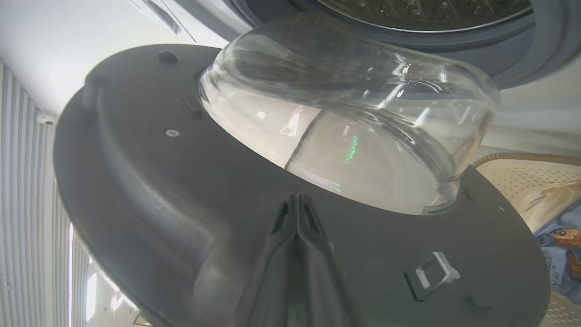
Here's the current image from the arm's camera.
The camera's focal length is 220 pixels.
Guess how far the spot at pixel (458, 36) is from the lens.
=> Around 0.286 meters
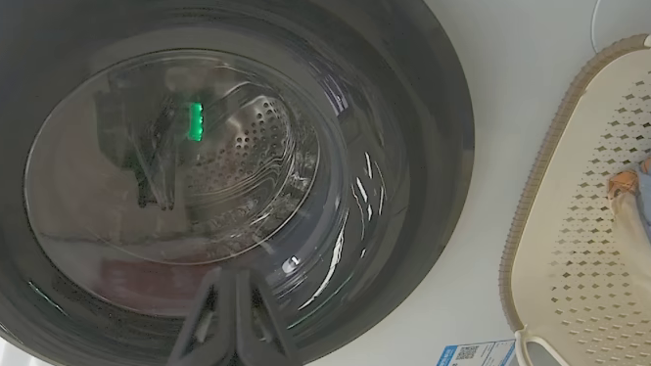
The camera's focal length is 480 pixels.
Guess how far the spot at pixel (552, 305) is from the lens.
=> Around 0.541 meters
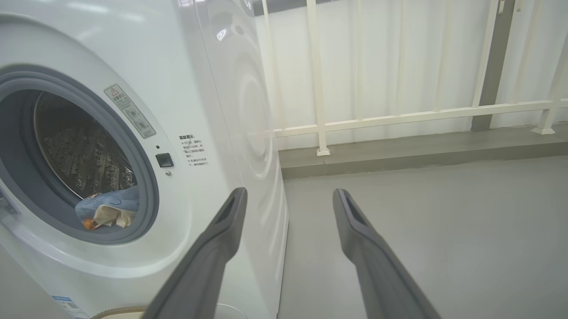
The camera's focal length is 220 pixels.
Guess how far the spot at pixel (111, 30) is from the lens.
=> Around 0.242 meters
